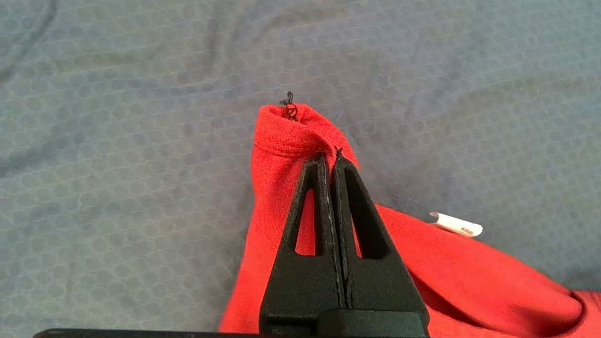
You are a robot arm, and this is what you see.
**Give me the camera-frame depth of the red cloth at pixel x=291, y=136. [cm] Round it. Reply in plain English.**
That's 13 cm.

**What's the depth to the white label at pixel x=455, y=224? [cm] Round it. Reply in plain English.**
Depth: 17 cm.

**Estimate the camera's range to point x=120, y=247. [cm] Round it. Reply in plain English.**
I'd estimate 16 cm.

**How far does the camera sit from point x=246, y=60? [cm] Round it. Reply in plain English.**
17 cm.

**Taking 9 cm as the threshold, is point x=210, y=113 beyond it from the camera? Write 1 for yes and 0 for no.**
1

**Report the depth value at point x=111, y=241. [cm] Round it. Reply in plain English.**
Around 16 cm.

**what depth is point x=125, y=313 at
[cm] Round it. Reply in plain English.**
About 15 cm from the camera.

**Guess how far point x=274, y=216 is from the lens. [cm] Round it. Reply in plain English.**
Around 14 cm.

